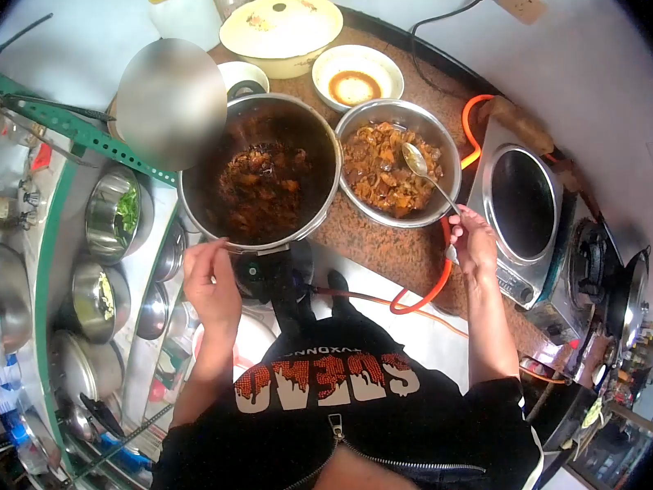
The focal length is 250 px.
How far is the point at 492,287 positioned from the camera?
0.314 metres

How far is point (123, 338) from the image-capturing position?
591 mm

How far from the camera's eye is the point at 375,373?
0.262 m

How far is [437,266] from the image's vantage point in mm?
528

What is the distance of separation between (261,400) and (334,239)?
344 millimetres

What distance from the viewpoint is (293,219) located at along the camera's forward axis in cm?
49.8

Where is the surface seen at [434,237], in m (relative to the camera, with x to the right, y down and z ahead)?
(0.241, -0.017, 0.532)

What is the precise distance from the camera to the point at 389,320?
1399 millimetres

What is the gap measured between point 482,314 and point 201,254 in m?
0.404

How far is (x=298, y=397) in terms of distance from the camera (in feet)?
0.782

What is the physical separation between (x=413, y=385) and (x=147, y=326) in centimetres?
94.9

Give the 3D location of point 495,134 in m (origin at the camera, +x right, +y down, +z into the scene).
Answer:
(0.391, -0.253, 0.447)

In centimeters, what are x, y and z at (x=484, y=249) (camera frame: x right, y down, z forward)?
(23.4, 0.6, 32.1)

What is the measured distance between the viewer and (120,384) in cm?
57.1

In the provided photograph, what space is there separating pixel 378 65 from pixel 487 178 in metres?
0.356

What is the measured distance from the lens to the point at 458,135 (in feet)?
1.778
